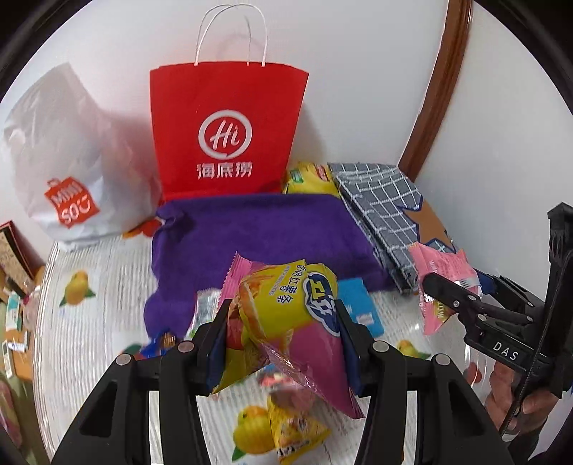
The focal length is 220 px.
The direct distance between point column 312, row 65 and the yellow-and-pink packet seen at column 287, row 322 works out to 48cm.
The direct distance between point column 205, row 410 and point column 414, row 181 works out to 81cm.
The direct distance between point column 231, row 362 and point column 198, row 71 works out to 32cm.
